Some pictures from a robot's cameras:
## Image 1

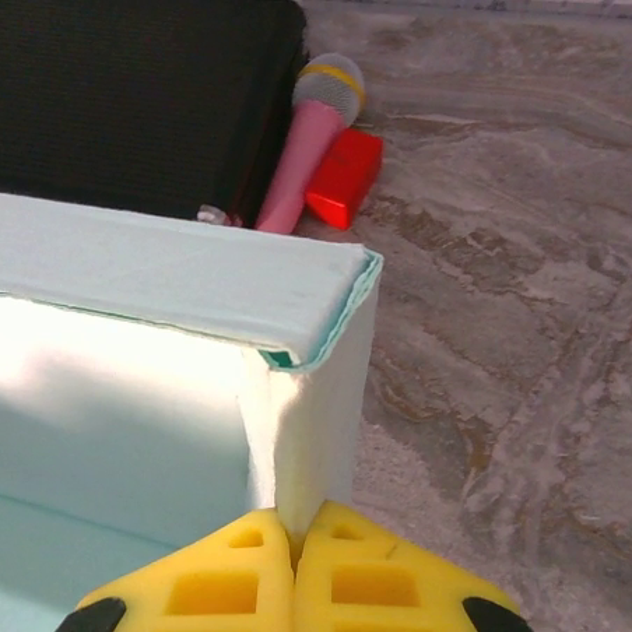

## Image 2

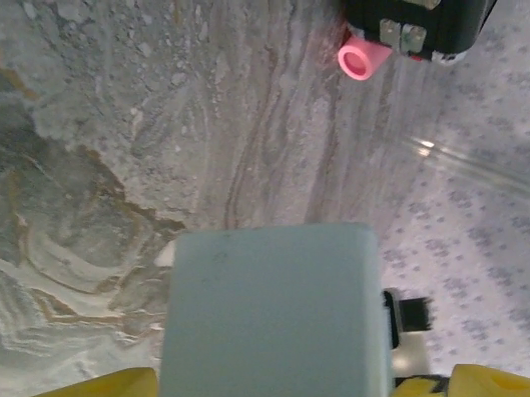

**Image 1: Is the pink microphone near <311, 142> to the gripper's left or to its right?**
right

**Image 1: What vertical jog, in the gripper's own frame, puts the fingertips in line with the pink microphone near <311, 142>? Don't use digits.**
up three centimetres

